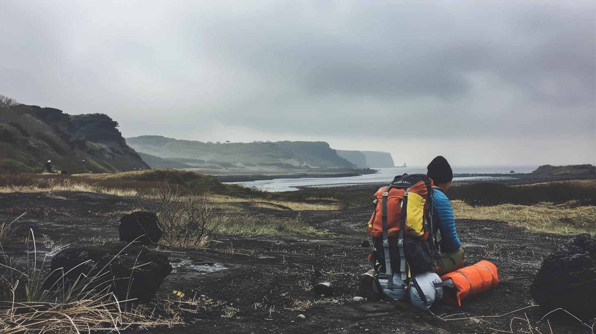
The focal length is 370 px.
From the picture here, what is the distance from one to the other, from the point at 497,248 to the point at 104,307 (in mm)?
8196

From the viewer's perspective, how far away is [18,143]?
43.4 m

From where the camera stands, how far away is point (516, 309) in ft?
14.4

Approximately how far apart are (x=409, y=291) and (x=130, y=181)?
28230 millimetres

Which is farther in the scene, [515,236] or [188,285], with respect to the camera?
[515,236]

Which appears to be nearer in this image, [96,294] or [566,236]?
[96,294]

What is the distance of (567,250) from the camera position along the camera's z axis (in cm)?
430

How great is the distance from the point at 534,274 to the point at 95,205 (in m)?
16.0

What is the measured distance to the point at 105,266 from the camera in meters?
4.07

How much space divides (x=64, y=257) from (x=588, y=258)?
5.95 metres

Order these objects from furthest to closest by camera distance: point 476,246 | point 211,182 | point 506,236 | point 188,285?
point 211,182 → point 506,236 → point 476,246 → point 188,285

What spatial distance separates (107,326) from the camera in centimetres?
366

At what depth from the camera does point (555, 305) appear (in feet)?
13.4

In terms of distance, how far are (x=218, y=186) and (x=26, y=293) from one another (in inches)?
1384

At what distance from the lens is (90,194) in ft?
58.6

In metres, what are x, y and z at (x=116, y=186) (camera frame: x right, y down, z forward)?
(-12.15, 1.30, 24.55)

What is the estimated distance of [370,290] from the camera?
14.8 ft

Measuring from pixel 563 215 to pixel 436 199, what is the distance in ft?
44.7

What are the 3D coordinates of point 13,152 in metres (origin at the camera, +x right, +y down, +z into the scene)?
(-30.44, -1.56, 39.28)

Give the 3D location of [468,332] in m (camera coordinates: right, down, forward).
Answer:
(1.76, 1.71, 3.79)

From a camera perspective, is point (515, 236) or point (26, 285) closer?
point (26, 285)

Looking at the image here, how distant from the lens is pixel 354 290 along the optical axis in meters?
5.36

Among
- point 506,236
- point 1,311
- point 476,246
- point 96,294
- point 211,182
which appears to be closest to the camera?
point 1,311
